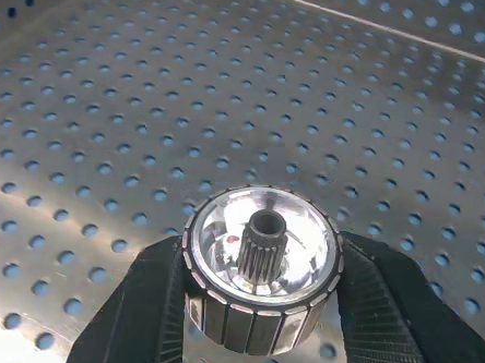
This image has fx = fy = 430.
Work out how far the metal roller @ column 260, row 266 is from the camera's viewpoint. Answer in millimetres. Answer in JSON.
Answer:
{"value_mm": 89}
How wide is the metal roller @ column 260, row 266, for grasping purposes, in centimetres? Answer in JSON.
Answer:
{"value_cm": 3.2}
